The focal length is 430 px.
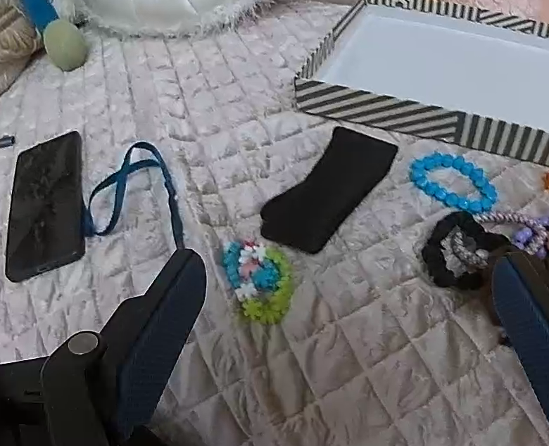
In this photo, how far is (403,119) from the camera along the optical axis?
13.51 inches

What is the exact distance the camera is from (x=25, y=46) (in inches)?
19.71

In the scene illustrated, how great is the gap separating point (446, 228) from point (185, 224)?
0.180 metres

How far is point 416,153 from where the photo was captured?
0.340 m

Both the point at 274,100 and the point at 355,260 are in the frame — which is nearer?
the point at 355,260

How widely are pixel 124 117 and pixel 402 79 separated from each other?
0.942 feet

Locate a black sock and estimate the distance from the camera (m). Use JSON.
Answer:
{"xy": [330, 200], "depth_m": 0.287}

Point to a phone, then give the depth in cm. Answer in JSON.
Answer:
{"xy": [45, 207], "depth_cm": 34.0}

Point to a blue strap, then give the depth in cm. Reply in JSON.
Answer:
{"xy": [121, 188], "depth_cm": 30.4}

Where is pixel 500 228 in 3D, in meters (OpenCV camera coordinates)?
(0.160, 0.008, 0.281)

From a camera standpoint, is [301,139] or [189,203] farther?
[301,139]

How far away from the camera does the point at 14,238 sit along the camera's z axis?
322 millimetres

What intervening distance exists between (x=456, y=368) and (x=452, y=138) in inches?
7.73

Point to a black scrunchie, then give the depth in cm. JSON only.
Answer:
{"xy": [453, 252], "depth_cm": 27.2}

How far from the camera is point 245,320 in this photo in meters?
0.260

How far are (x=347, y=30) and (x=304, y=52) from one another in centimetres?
5.7

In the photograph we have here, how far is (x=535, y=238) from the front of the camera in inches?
9.74

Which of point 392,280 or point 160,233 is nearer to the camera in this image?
point 392,280

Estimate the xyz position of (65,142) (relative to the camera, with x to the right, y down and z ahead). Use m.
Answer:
(-0.211, -0.071, 0.394)

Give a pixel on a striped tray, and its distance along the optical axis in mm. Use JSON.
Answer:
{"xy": [425, 112], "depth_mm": 326}

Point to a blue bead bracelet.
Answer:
(453, 180)

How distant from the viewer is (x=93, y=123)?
0.421 m

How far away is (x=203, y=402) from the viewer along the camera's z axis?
9.45 inches
